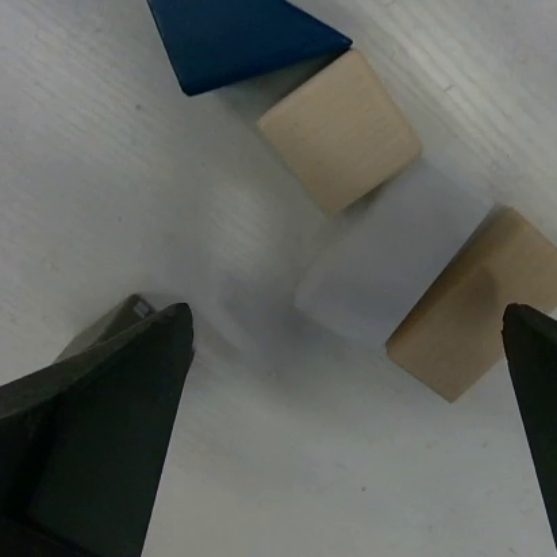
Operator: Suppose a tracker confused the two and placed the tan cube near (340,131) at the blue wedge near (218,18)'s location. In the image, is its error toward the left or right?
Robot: Left.
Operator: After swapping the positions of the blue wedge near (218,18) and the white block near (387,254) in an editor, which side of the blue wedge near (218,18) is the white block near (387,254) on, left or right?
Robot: Left.
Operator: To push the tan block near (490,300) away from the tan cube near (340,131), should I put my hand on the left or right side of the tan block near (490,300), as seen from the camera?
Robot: Left.
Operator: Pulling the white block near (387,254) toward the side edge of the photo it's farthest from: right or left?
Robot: Left.
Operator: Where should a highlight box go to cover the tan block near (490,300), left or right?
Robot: Right.
